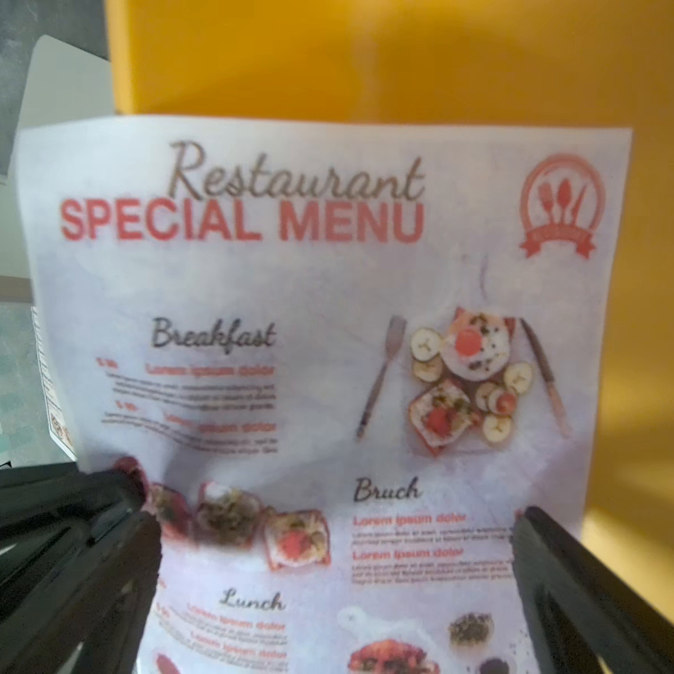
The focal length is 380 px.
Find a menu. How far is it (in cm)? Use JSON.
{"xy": [323, 300], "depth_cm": 8.8}
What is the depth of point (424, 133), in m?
0.081
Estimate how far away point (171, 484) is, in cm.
10.0
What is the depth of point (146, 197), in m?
0.082
